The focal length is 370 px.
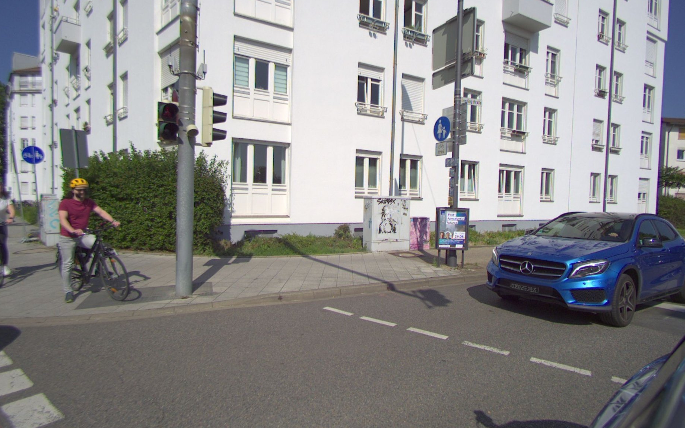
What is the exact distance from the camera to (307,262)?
8.44m

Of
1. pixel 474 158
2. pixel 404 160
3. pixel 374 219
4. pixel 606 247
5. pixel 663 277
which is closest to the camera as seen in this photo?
pixel 606 247

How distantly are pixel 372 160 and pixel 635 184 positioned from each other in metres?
18.7

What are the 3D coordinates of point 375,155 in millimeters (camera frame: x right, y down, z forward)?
(1147, -1998, 12956)

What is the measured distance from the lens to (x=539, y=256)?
5180 mm

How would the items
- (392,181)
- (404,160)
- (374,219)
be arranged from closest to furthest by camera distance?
(374,219) → (392,181) → (404,160)

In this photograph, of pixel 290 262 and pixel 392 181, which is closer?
pixel 290 262

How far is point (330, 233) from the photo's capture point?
12086mm

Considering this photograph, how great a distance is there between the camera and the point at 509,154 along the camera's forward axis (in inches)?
646

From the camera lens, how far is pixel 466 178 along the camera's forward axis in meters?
15.4

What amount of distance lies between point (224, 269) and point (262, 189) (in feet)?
13.4

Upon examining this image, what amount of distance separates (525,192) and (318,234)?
426 inches

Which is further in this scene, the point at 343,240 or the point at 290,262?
the point at 343,240

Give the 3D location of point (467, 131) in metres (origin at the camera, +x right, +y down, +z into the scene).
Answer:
(5.07, -3.24, 15.00)

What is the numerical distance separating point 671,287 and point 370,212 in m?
6.36

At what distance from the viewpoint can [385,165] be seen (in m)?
13.1

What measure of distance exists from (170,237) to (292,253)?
306cm

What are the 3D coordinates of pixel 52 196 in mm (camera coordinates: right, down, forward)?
(-8723, -524, 10877)

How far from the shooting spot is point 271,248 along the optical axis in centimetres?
948

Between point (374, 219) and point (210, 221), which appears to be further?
point (374, 219)

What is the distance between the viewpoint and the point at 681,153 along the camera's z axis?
50.3 metres

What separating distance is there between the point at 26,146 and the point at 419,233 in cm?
1272

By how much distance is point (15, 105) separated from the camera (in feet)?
157
